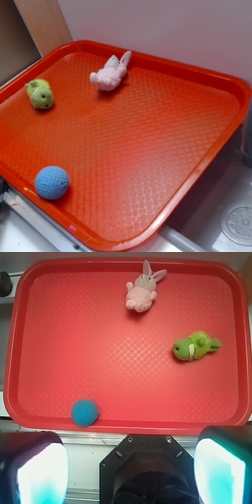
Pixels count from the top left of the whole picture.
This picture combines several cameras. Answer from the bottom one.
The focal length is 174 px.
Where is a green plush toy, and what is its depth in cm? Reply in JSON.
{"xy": [194, 346], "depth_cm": 27.8}
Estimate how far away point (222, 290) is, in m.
0.31
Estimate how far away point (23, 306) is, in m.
0.30
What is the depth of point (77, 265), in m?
0.30
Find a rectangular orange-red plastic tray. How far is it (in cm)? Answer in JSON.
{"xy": [59, 330], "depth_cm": 30.3}
